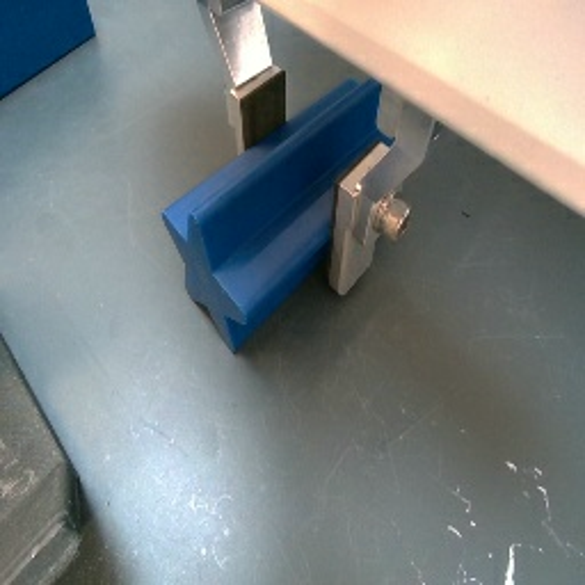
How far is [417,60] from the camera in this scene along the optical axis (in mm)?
63

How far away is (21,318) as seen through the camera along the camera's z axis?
12.8 centimetres

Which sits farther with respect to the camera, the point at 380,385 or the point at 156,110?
the point at 156,110

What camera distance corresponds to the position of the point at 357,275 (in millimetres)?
136

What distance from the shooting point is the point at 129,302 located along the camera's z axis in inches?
5.29

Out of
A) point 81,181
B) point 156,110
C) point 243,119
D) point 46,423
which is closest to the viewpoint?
point 46,423

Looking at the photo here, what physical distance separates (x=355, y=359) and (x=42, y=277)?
12.2 centimetres

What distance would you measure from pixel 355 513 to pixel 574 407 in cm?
8.7

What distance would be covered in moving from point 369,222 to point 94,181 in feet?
0.41

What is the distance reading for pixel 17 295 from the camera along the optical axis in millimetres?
132

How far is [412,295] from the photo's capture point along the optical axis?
0.14 m

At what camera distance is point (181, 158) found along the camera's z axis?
0.565 ft

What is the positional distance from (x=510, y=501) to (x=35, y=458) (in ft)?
0.47

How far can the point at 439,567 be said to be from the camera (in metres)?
0.10

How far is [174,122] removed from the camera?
18.5 cm

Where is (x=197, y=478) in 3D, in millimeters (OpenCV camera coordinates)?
(-27, 43, 108)

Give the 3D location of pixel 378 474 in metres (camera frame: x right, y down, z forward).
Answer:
(0.029, 0.043, 0.112)

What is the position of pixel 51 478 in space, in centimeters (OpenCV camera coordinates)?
(-6.3, 3.8, 9.5)

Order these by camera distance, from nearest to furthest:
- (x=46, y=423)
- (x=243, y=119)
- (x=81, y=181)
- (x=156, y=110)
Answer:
1. (x=46, y=423)
2. (x=243, y=119)
3. (x=81, y=181)
4. (x=156, y=110)

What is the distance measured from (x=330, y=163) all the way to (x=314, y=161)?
0.034 feet

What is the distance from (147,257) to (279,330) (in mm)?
59

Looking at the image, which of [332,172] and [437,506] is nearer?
[437,506]

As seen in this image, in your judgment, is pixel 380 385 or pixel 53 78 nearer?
pixel 380 385
